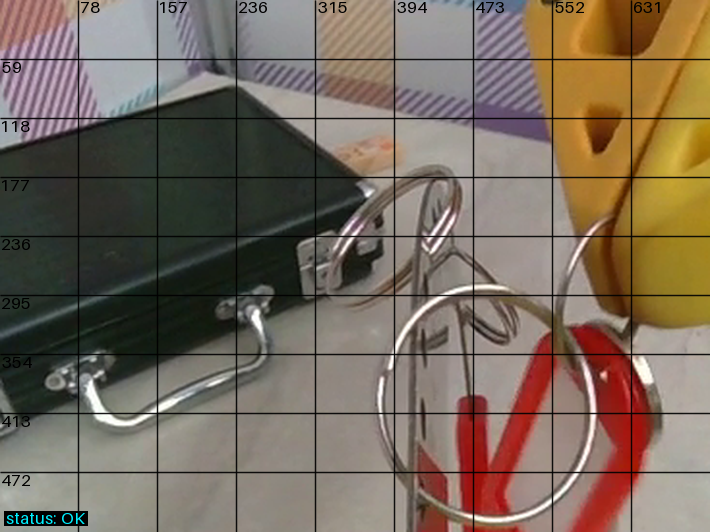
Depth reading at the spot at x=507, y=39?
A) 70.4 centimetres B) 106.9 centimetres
A)
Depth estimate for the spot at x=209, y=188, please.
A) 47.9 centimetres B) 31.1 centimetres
A)
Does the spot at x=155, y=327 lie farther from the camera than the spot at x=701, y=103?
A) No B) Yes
B)
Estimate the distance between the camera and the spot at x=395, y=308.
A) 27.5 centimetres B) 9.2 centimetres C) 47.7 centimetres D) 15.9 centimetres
C)
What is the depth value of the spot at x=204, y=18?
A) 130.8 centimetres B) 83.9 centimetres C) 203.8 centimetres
B)
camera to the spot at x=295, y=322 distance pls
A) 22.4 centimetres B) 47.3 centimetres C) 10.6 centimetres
B)
